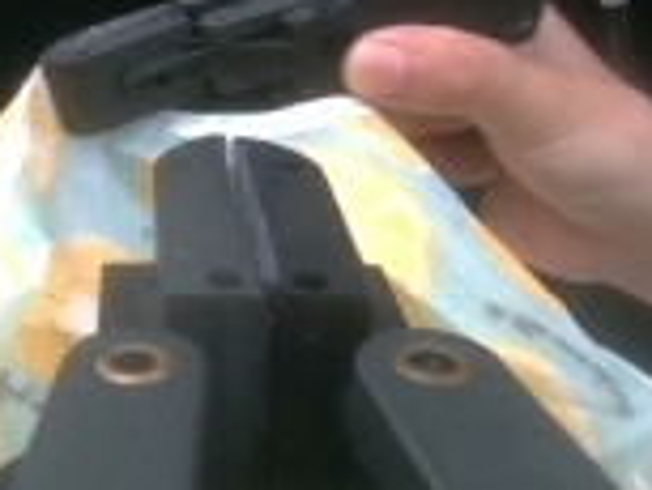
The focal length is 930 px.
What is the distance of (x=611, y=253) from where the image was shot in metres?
0.30

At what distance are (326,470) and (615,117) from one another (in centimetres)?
21.5

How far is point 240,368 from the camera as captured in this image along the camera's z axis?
8.7 cm

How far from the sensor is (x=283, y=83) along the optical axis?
0.27m

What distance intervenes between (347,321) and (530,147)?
201 millimetres

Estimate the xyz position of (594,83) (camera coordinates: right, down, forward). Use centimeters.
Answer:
(7.6, -4.8, 28.4)

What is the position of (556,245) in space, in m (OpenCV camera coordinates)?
(0.069, -0.001, 0.307)

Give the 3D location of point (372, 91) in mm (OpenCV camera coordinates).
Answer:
(12, -43, 260)

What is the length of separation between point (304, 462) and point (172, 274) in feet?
0.07

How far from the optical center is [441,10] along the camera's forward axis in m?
0.28

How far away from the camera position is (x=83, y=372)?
0.07 meters

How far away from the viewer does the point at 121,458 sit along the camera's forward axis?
0.07m

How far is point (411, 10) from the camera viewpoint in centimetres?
27.5

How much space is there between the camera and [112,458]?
6.6 cm

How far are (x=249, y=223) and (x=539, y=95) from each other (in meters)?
0.19

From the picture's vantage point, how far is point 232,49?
0.25 metres
